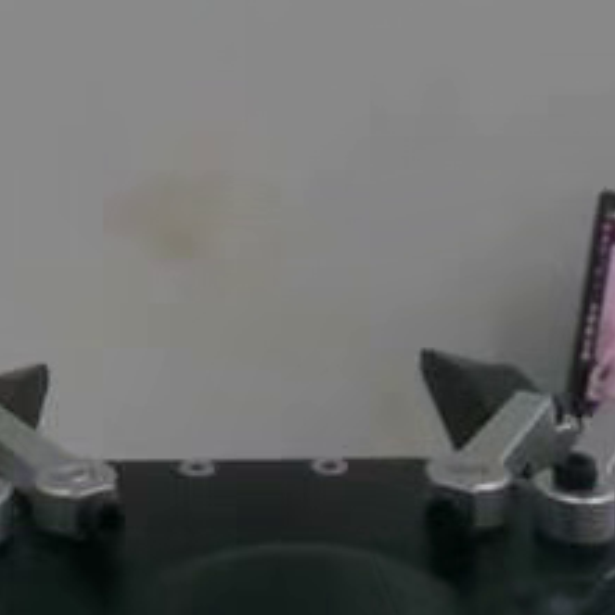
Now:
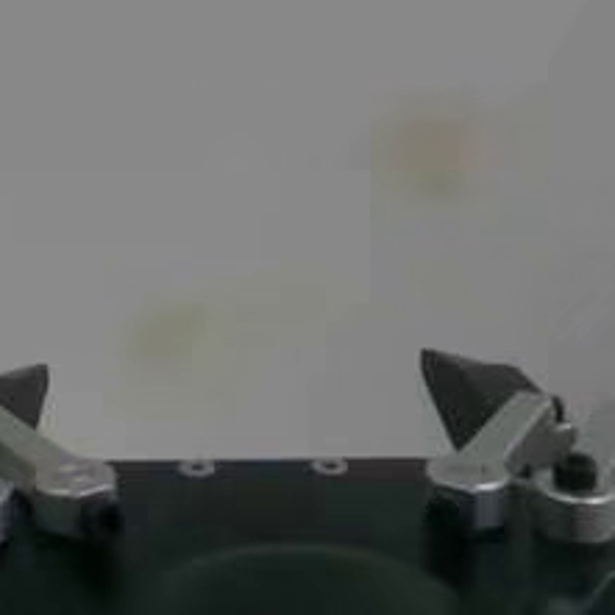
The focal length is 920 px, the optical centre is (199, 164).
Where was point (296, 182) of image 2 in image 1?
[33, 249]
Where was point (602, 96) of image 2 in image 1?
[331, 155]
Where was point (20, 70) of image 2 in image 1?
out of view
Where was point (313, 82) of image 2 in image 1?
[47, 149]
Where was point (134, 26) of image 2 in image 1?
out of view
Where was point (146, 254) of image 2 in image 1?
out of view
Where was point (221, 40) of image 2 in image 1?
out of view
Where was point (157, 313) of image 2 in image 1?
out of view
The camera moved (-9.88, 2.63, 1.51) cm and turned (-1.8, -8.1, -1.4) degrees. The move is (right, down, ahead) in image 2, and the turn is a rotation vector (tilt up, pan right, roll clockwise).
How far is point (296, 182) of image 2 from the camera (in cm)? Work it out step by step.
Same point in image 1: (33, 249)
Lens distortion: small
Corrected for the turn = (33, 249) rotated by (1.8, 8.1, 1.4) degrees = (163, 216)
Shift in x = 163 - 296 = -133 px
Pixels from centre = 163 - 199 = -36 px
Depth = (focal length * move right - pixels from centre * move ahead) / shift = (920 * (-9.88) - (-36) * 1.51) / (-133) = (-9089.6 - (-54.36)) / (-133) = -9035.24 / (-133) = 67.9 cm
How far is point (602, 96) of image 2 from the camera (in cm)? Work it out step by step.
Same point in image 1: (331, 155)
Lens distortion: small
Corrected for the turn = (331, 155) rotated by (1.8, 8.1, 1.4) degrees = (468, 130)
Shift in x = 468 - 602 = -134 px
Pixels from centre = 468 - 199 = 269 px
Depth = (focal length * move right - pixels from centre * move ahead) / shift = (920 * (-9.88) - 269 * 1.51) / (-134) = (-9089.6 - 406.19) / (-134) = -9495.79 / (-134) = 70.9 cm
